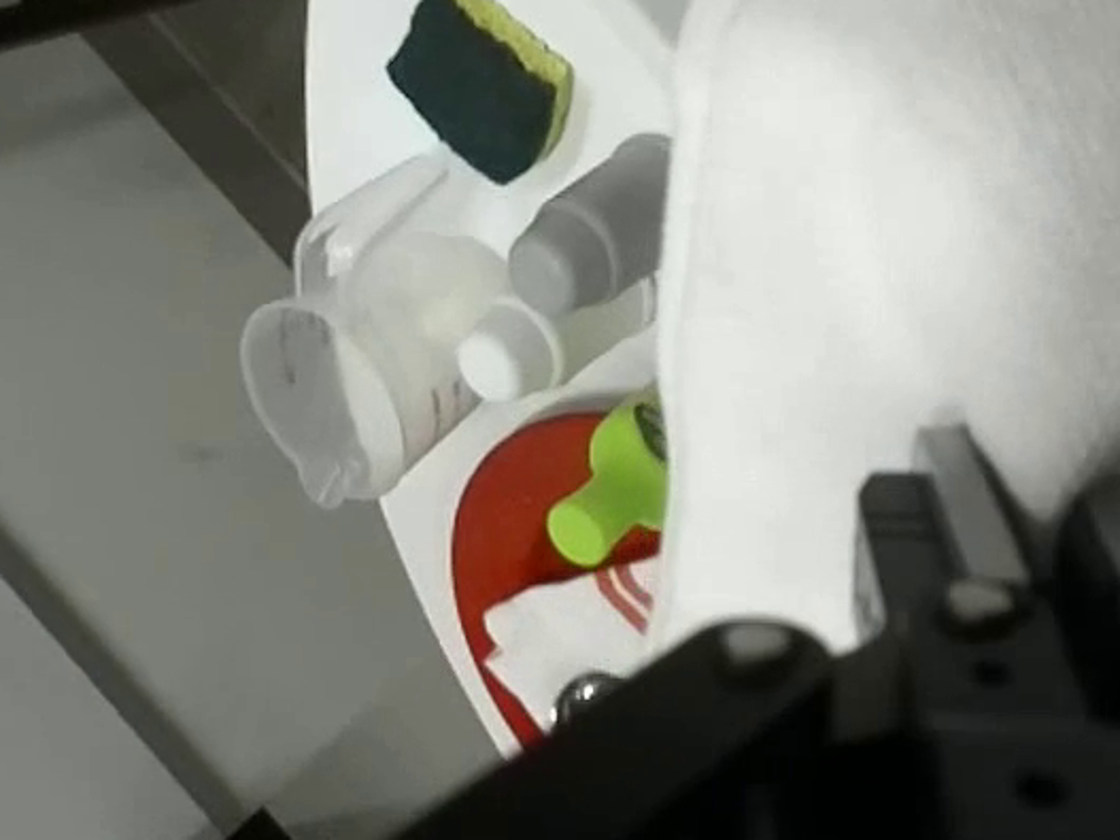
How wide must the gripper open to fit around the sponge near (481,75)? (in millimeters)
70
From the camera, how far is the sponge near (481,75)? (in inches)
21.8
